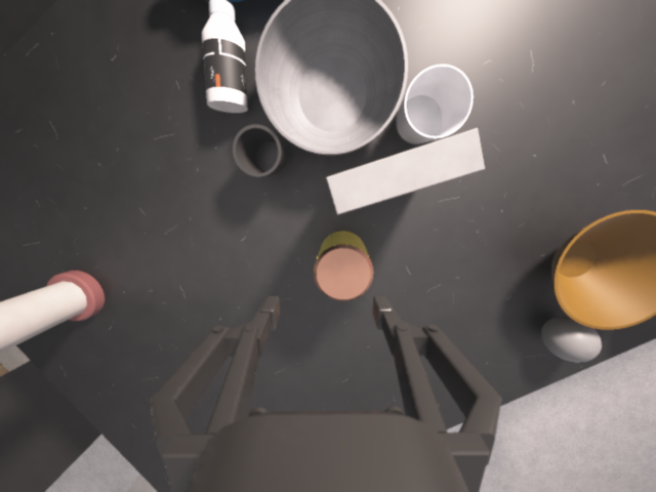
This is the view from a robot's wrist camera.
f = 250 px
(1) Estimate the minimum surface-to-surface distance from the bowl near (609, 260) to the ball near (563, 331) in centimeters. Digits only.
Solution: 1.6
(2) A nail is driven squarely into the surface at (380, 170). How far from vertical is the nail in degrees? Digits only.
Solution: 0
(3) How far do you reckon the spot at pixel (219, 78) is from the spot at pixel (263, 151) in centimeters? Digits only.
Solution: 10.1
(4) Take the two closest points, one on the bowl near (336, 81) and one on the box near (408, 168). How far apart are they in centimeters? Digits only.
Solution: 2.8
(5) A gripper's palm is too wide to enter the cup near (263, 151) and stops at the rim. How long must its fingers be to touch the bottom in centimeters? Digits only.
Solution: 6.0
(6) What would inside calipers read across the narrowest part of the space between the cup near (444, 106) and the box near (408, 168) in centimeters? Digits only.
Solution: 1.1
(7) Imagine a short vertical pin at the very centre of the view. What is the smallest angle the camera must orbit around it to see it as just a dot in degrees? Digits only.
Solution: 13
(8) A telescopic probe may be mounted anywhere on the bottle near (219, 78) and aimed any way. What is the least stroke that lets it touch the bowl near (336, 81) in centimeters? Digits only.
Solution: 3.4
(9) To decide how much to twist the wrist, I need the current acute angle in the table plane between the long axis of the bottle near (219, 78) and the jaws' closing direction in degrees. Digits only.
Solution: 89
